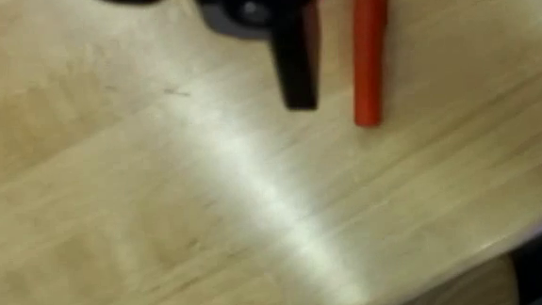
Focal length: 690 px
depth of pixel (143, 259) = 23.7 cm
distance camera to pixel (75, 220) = 23.8 cm
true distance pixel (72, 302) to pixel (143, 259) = 2.8 cm
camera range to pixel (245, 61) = 22.8 cm
